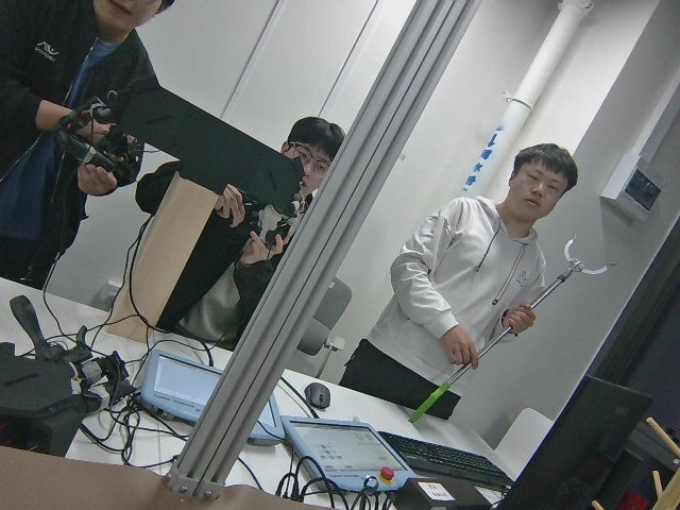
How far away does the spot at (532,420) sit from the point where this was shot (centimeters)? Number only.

244.6

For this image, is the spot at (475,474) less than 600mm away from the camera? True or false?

False

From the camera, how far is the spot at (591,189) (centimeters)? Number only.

247.0

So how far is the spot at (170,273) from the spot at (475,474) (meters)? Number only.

0.972

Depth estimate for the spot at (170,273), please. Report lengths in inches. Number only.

45.1

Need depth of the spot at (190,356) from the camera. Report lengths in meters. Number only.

1.217

